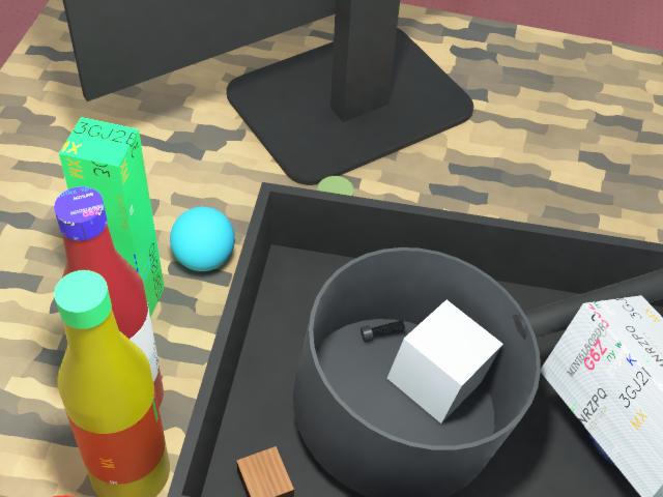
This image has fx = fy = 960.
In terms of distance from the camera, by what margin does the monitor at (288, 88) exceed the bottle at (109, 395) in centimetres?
39.8 cm.
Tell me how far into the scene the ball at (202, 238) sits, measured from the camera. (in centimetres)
81.8 cm from the camera.
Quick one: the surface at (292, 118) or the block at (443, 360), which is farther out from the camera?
Looks like the surface at (292, 118).
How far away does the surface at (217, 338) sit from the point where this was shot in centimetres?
Somewhere near 72.6 cm.
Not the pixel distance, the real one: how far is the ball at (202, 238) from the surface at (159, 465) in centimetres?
Just about 20.4 cm.
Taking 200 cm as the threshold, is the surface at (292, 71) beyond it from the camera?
no
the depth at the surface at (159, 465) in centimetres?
Maybe 70.0 cm.
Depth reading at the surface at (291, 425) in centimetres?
The camera is 76.2 cm from the surface at (291, 425).
